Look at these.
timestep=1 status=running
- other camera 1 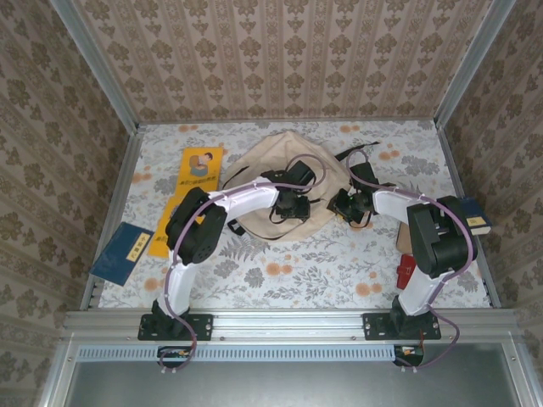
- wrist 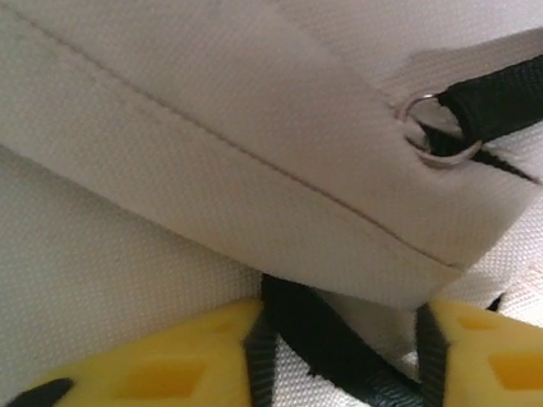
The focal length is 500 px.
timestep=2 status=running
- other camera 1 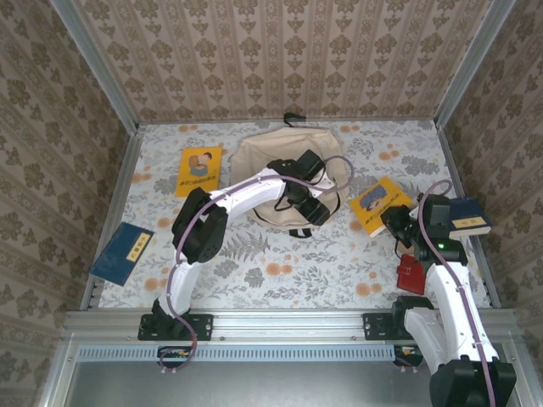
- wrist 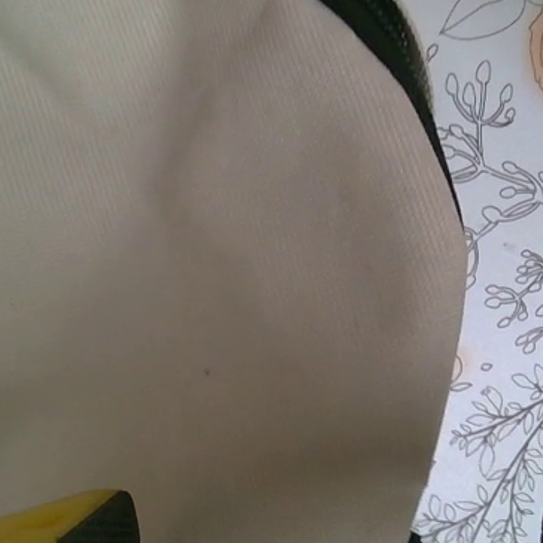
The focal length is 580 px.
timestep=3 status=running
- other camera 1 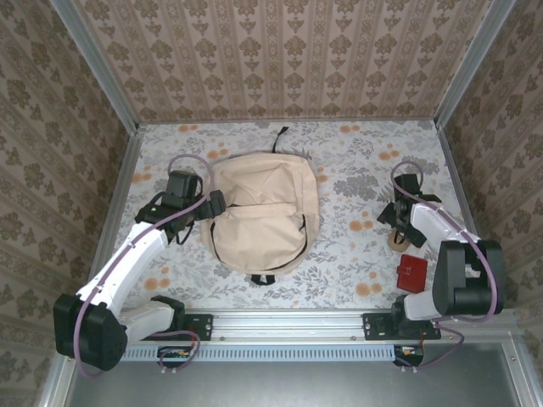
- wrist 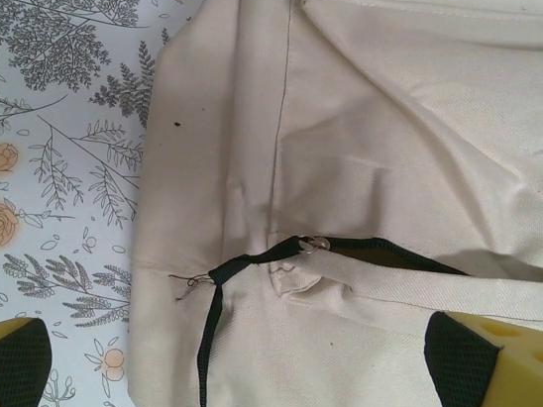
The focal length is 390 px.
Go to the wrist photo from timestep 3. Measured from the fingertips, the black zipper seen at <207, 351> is 4 in away.
